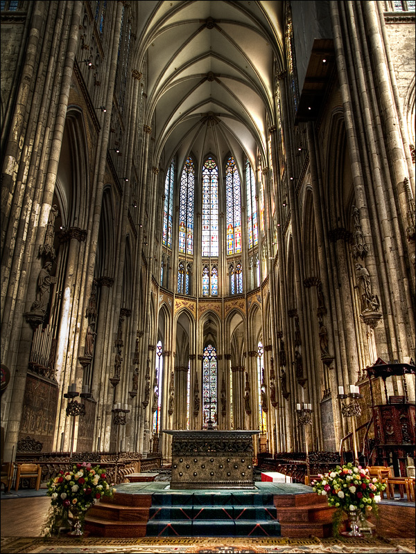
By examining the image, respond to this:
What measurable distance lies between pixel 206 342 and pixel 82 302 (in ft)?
86.6

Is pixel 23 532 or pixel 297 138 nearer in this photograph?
pixel 23 532

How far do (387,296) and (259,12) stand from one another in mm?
21217

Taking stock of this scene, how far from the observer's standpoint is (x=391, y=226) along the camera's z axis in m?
11.8

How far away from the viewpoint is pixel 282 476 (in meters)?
12.5

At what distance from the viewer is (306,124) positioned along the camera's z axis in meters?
19.5

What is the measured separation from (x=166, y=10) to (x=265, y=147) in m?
11.4

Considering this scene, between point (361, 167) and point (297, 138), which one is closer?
point (361, 167)

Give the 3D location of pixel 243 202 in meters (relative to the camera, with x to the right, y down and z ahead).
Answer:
(2.95, -6.28, 39.72)

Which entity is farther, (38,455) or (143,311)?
(143,311)

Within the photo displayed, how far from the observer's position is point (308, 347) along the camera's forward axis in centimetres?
2142

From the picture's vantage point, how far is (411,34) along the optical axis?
13.3 metres

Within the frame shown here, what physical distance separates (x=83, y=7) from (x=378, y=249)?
11973 mm

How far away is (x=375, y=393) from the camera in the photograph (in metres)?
12.3

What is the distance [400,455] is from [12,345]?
8.73 m

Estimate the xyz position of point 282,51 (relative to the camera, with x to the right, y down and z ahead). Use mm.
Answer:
(4079, -12352, 25781)

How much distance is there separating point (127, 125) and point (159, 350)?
718 inches

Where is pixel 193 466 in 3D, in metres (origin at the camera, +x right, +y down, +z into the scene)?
(-0.28, 3.59, 8.93)

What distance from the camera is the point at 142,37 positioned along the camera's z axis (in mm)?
25750

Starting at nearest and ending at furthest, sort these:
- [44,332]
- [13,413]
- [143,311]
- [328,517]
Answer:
[328,517] < [13,413] < [44,332] < [143,311]

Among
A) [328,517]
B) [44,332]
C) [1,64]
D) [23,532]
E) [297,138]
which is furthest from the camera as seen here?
[297,138]

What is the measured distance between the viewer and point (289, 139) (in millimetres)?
24016

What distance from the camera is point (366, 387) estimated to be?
13.9 metres
